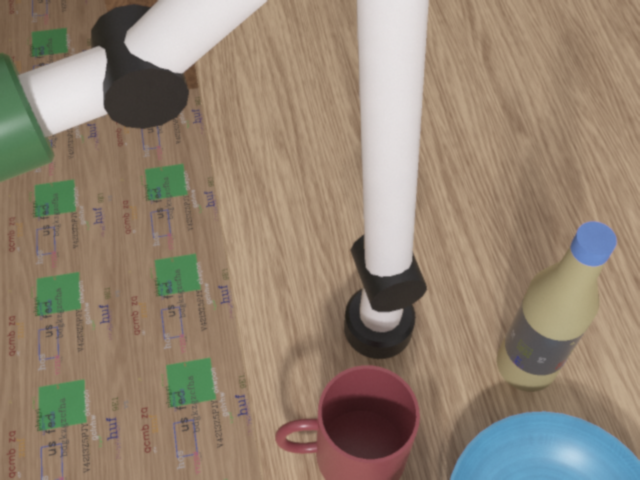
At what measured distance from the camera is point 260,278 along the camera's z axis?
34.20 inches

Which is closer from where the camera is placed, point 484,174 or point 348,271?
point 348,271

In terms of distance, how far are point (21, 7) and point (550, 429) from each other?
6.763ft

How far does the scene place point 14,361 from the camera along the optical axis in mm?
1755

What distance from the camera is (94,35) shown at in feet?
1.72

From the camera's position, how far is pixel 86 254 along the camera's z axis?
1899 mm

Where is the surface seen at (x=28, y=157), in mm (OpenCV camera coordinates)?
(-174, -49, 495)

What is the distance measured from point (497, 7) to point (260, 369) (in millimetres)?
595

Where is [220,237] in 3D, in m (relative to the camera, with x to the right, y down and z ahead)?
(-0.231, -0.006, 1.930)

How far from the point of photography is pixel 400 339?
797mm

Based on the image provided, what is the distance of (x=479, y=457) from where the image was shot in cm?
74.3

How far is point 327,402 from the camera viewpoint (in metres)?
0.72

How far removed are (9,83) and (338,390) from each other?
0.39 metres

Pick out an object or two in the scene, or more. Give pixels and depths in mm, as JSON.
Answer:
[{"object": "bottle", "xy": [556, 311], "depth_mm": 683}]

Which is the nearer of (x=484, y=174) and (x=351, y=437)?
(x=351, y=437)

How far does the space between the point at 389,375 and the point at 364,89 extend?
282 mm

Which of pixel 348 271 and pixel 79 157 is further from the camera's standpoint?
pixel 79 157

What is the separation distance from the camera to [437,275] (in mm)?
874
